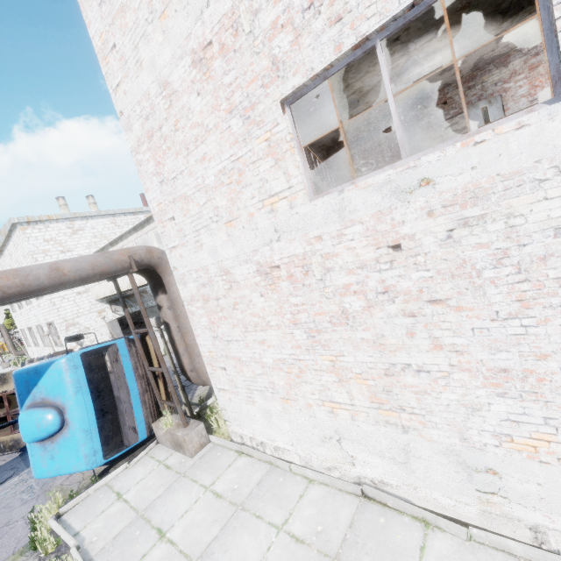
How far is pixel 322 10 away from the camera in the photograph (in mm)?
3182

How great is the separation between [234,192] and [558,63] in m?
3.92

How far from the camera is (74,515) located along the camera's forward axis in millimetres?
6176

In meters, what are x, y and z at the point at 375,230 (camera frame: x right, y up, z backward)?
(1.19, 0.63, -3.50)

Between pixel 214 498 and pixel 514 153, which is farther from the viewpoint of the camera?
pixel 214 498

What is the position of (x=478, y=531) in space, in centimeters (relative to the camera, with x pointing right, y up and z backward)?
(253, -321, -358)

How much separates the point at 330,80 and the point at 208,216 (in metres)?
2.94

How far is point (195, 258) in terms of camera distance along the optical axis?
19.3ft

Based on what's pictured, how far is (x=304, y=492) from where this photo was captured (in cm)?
505

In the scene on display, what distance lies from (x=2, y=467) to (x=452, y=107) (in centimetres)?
1954

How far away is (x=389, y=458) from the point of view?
170 inches

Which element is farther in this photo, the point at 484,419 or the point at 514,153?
the point at 484,419

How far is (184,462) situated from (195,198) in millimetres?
6227

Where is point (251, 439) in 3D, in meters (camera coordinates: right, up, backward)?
(-0.68, -3.70, -6.53)

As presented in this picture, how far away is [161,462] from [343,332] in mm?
6218

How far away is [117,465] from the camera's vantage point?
7.55 meters

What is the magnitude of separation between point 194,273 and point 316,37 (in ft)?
14.8

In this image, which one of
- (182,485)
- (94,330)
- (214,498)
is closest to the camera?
(214,498)

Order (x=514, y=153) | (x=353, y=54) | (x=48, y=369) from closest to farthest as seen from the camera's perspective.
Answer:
(x=514, y=153) → (x=353, y=54) → (x=48, y=369)

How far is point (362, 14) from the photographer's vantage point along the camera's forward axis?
296 cm

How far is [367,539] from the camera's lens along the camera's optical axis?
4004 mm

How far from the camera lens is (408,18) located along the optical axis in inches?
112
